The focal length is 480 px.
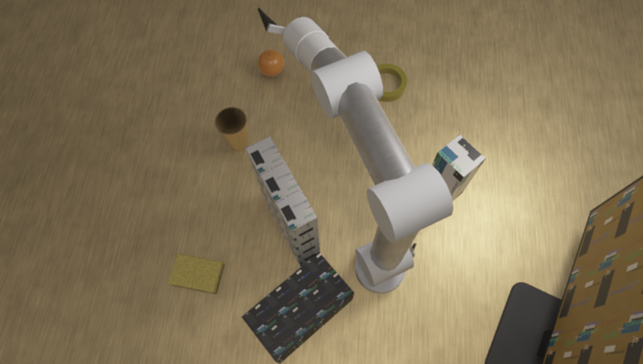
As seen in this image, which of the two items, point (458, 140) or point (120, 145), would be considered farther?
point (120, 145)

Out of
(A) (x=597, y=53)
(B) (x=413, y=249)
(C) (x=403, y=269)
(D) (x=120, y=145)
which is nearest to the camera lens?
(C) (x=403, y=269)

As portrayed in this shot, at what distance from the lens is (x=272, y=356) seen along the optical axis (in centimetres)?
94.9

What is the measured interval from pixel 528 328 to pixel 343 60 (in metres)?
0.70

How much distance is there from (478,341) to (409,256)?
0.854 ft

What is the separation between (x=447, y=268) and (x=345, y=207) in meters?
0.28

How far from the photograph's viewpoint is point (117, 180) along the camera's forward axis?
1204 millimetres

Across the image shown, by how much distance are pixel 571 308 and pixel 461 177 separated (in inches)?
12.76

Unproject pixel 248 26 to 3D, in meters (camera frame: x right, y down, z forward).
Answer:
(-0.211, -0.448, 1.386)

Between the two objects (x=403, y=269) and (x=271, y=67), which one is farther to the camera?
(x=271, y=67)

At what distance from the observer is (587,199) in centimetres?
116.1

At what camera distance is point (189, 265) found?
3.577ft

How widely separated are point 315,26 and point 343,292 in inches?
20.80

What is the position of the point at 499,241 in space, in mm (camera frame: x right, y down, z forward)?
(415, 139, 1125)

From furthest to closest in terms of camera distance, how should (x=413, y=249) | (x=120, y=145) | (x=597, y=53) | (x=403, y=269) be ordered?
1. (x=597, y=53)
2. (x=120, y=145)
3. (x=413, y=249)
4. (x=403, y=269)

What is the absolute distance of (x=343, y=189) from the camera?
3.881ft

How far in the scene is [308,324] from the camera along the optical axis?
3.187ft

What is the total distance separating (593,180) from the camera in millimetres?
1181

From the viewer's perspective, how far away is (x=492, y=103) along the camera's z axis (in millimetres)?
1271

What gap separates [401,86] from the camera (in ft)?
4.16

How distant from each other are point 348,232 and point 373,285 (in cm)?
18.4

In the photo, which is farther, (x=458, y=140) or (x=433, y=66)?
(x=433, y=66)

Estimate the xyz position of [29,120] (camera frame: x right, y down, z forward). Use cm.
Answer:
(-77.2, -16.2, 127.6)
